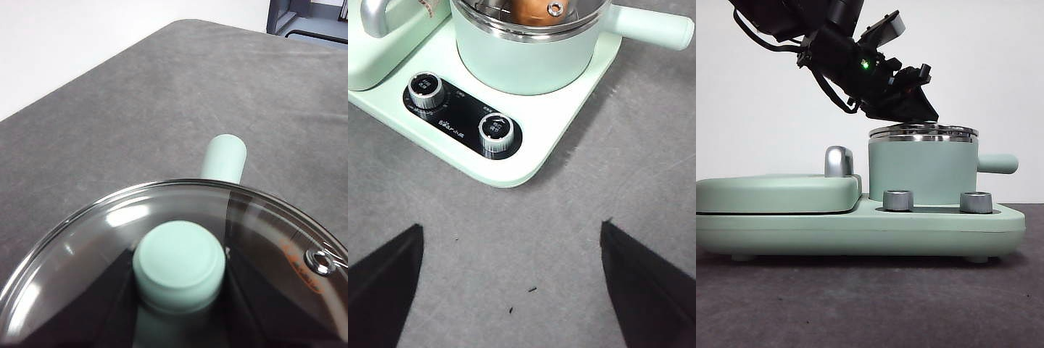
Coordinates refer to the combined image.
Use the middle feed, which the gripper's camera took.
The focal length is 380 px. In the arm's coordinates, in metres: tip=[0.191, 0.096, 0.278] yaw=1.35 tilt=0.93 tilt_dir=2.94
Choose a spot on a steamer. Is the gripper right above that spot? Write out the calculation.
Steamer: at (529, 49)
Where the gripper would land: (514, 330)
Error right in the image ≈ 0.013 m
Error up in the image ≈ 0.208 m
Image right, in the arm's axes = (cos(yaw), sin(yaw)) = (cos(1.35), sin(1.35)) = (0.219, 0.976)
Image up, in the arm's axes = (-sin(yaw), cos(yaw)) = (-0.976, 0.219)
Move = error right * image right + error up * image up = 0.013 * (0.219, 0.976) + 0.208 * (-0.976, 0.219) = (-0.200, 0.058) m
Target = tip + move = (0.191, 0.096) + (-0.200, 0.058) = (-0.009, 0.154) m
Distance to move = sqrt((-0.200)^2 + 0.058^2) = 0.208 m
Lined up (within 0.02 m)? 0.208 >= 0.02, so no
